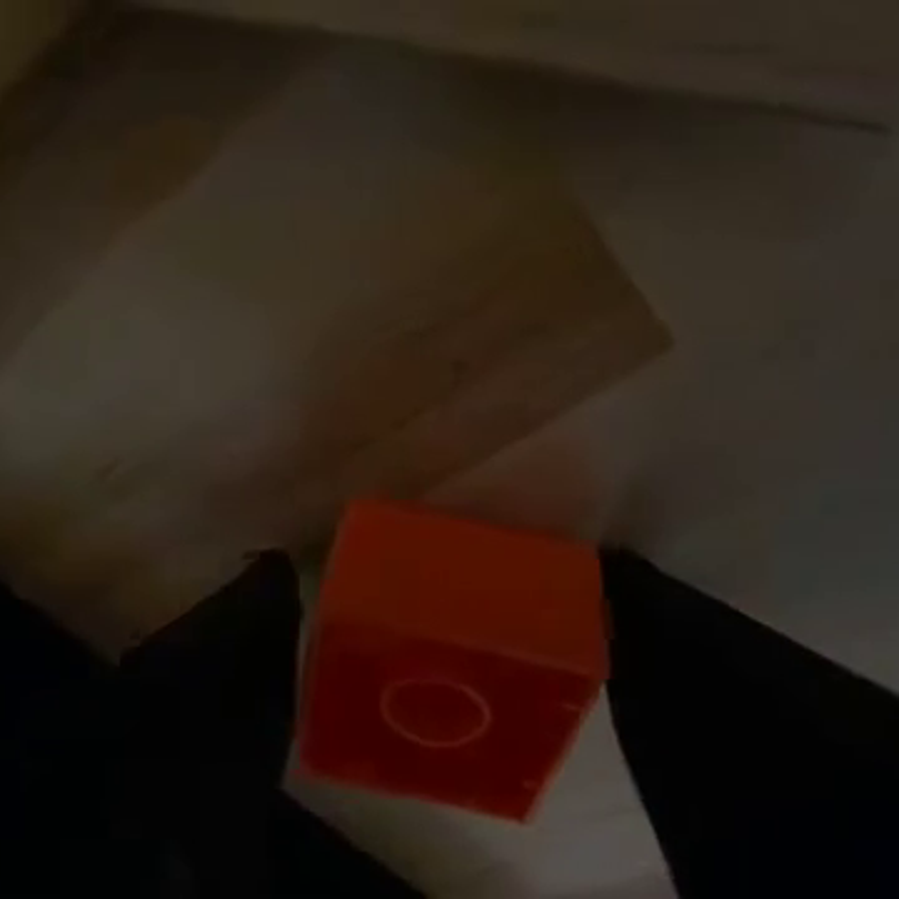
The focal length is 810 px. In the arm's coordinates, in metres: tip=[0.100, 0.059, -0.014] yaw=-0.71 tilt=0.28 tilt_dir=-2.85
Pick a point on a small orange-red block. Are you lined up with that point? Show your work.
Small orange-red block: pixel (450, 655)
Spot straight below the gripper: (460, 598)
Gap right in the image ≈ 0.000 m
Gap up in the image ≈ 0.009 m (measured in the arm's xy plane; from this camera angle, the point appears below the landing spot)
Image right, in the arm's axes = (cos(yaw), sin(yaw)) = (cos(-0.71), sin(-0.71)) = (0.758, -0.652)
Image up, in the arm's axes = (-sin(yaw), cos(yaw)) = (0.652, 0.758)
Move = gap right · image right + gap up · image up = 0.000 · (0.758, -0.652) + 0.009 · (0.652, 0.758) = (0.006, 0.007) m
Goal = tip + move = (0.100, 0.059) + (0.006, 0.007) = (0.106, 0.066) m
Distance to move = √(0.006² + 0.007²) = 0.009 m
Lined up (within 0.02 m)? 0.009 < 0.02, so yes
